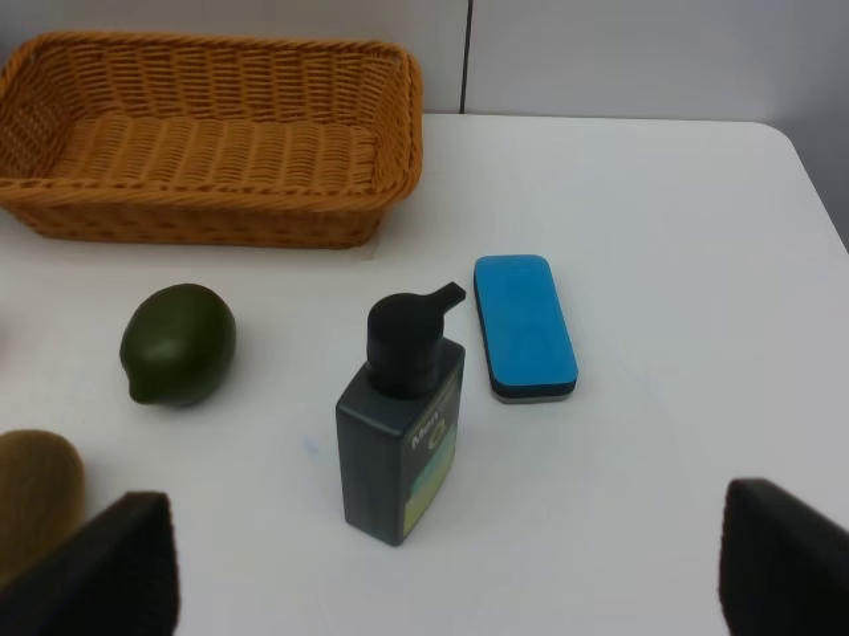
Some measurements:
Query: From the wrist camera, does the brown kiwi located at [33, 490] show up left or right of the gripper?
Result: left
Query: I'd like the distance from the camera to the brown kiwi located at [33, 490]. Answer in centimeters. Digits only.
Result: 36.3
